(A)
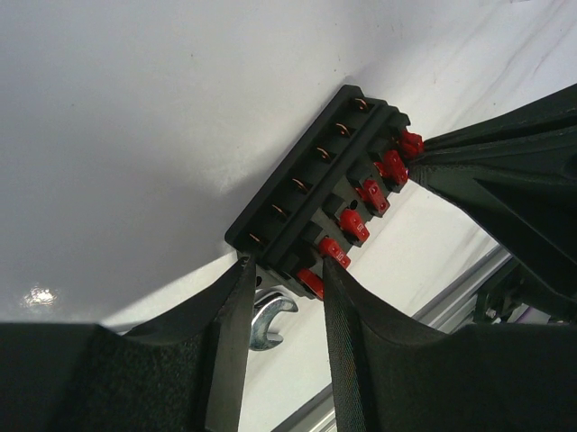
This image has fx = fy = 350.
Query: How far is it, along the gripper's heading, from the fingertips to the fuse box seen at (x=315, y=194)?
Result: 18 mm
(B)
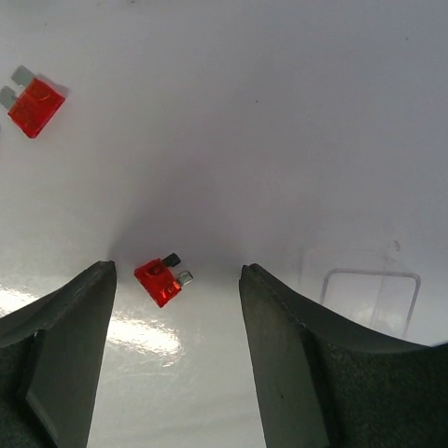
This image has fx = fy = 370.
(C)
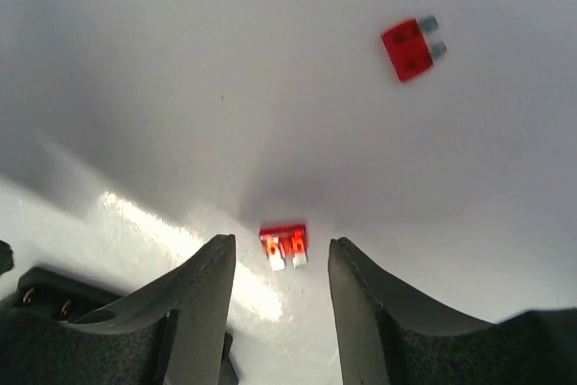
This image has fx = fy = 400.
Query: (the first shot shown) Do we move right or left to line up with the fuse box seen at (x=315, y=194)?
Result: Right
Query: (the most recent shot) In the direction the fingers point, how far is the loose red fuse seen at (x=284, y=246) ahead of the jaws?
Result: 8 mm
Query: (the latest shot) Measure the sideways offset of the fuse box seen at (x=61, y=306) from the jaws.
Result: 90 mm to the left
